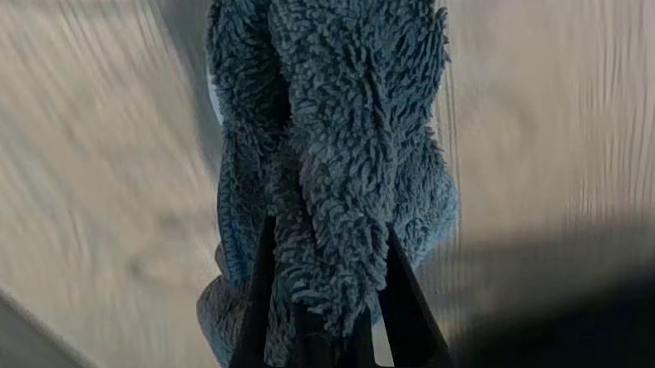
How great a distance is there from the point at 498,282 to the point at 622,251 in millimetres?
94

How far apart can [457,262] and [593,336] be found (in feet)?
0.40

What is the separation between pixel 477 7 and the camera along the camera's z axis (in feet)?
0.94

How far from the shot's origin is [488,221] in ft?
1.32

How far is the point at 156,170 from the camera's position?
0.34 m

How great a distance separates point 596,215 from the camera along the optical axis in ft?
1.34

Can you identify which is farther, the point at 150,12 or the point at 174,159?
the point at 174,159

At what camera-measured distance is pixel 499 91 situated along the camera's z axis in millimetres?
322

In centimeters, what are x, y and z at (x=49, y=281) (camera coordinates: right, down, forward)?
(-22.0, 7.6, 40.6)

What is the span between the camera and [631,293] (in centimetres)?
45.6

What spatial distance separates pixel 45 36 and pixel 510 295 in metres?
0.40

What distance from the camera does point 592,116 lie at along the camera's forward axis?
342 millimetres

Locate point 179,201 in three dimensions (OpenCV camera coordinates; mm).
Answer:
(-100, 12, 358)

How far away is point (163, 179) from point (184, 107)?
0.194 feet

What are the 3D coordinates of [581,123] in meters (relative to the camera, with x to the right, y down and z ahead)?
(0.151, -0.035, 0.345)

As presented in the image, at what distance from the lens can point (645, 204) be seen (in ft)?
1.32

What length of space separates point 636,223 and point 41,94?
0.41 meters

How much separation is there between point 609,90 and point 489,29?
3.48 inches

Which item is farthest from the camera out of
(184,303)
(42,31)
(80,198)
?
(184,303)

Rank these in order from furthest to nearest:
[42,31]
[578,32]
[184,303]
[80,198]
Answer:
[184,303] > [80,198] > [578,32] > [42,31]

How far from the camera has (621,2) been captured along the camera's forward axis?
29.1 centimetres

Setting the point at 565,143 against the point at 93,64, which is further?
the point at 565,143
